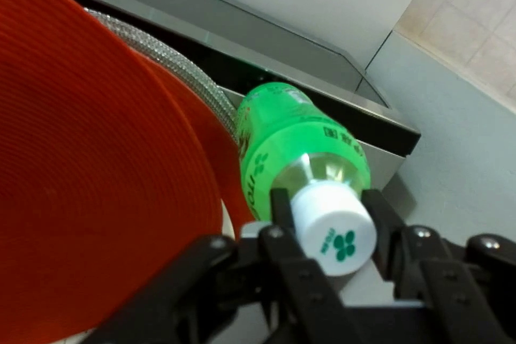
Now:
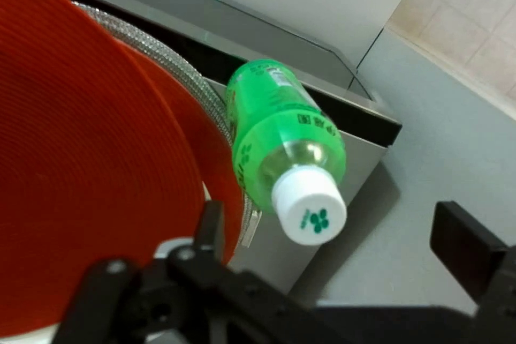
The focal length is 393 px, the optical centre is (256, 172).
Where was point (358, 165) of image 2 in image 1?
[377, 178]
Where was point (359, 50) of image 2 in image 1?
[367, 52]
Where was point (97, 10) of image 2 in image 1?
[108, 16]
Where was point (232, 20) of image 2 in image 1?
[240, 23]
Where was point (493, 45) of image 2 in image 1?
[494, 45]
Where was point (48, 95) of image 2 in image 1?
[59, 108]
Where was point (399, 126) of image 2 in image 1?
[417, 135]
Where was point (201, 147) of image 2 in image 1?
[214, 158]
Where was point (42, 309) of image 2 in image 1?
[47, 326]
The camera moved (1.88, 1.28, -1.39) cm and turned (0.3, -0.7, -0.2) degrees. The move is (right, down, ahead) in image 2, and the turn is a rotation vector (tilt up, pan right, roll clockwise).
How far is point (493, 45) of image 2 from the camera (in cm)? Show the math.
In image 1: (494, 45)
Lens distortion: small
With the camera's turn undone = (494, 45) rotated by (-0.3, 0.7, 0.2) degrees = (501, 47)
Parallax in x = 501 - 493 = 8 px, too small to triangulate
Estimated depth ≈ 141.6 cm
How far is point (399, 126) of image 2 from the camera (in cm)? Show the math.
In image 1: (417, 135)
Lens distortion: small
With the camera's turn undone = (417, 135) rotated by (-0.3, 0.7, 0.2) degrees = (423, 137)
Parallax in x = 423 - 399 = 24 px
Pixels from centre = 423 - 256 = 167 px
Depth = (focal length × move right - pixels from centre × move ahead) / parallax = (393 × 1.88 - 167 × (-1.39)) / 24 = (738.84 - (-232.13)) / 24 = 970.97 / 24 = 40.5 cm
